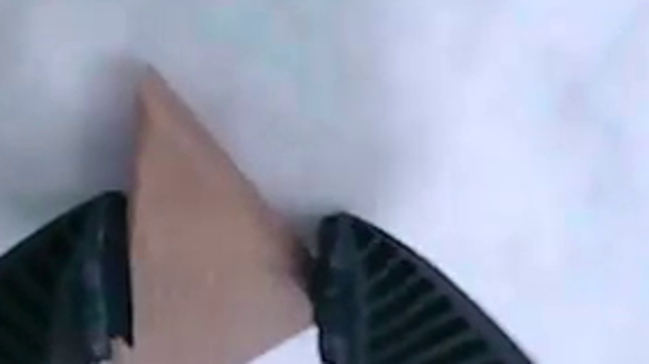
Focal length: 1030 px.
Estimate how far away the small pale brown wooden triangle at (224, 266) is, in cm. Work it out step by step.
Real size ~ 1.9 cm
Opposite edges: (130, 257), (303, 275)
Size in pixels = sqrt((303 - 130)**2 + (275 - 257)**2) = 174 px
Distance = focal length * real size / size in pixels = 1030 * 1.9 / 174 = 11.2 cm
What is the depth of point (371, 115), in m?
0.113
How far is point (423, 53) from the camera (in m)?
0.110
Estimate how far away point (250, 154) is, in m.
0.115
